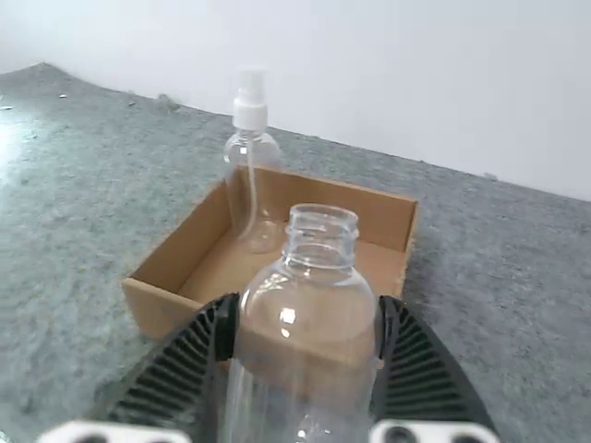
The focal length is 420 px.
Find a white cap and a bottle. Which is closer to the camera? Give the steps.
White cap: pixel (249, 103), depth: about 27.1 cm
Bottle: pixel (302, 366), depth: about 11.2 cm
Comparison: 11.2 < 27.1
Closer: bottle
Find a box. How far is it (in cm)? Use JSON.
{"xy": [199, 265], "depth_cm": 33.0}
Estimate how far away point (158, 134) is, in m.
0.49
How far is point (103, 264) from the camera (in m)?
0.33
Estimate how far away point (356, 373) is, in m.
0.12
